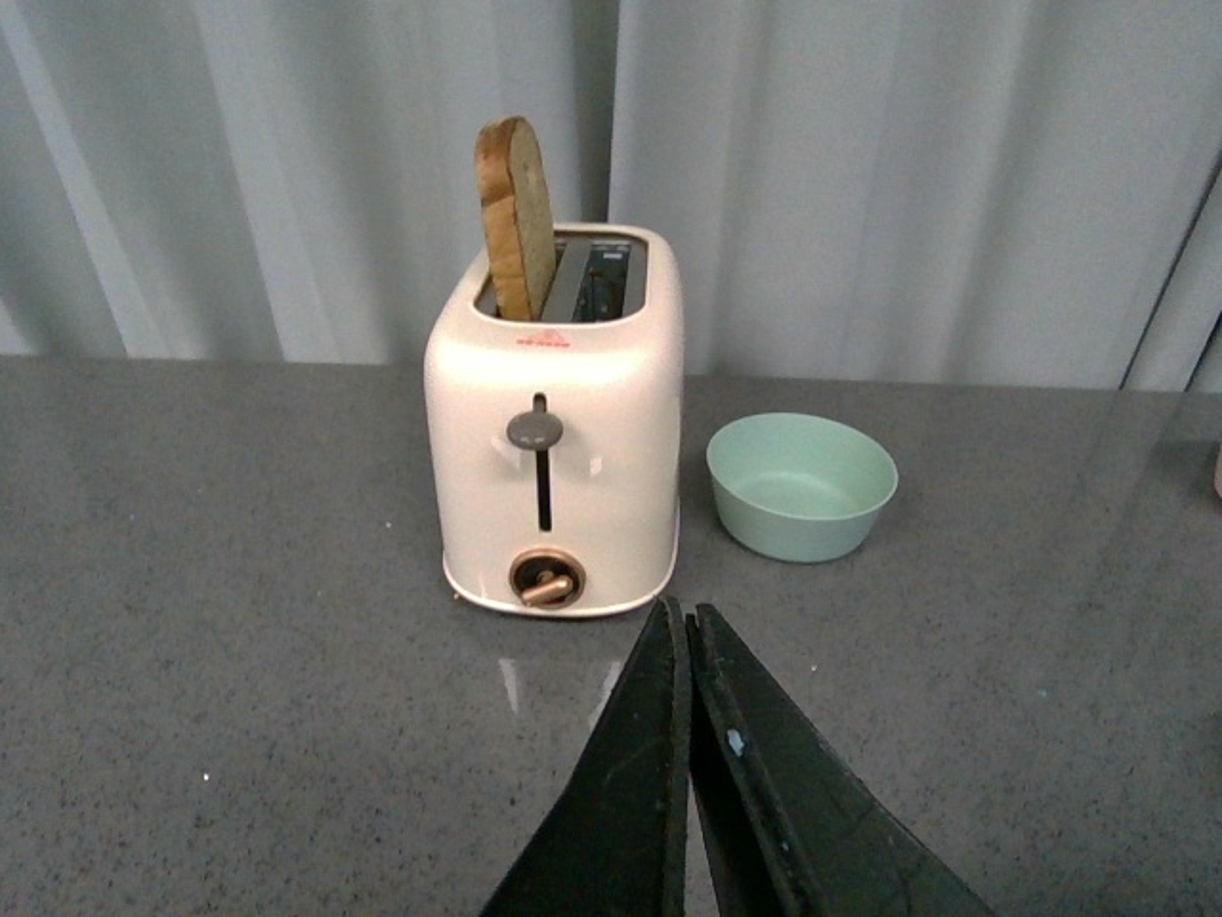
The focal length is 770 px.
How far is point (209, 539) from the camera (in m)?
0.49
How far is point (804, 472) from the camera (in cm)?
54.0
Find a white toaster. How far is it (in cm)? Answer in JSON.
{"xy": [554, 411], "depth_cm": 34.1}
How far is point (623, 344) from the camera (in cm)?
35.1
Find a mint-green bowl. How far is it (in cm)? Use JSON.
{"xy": [804, 486], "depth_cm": 53.6}
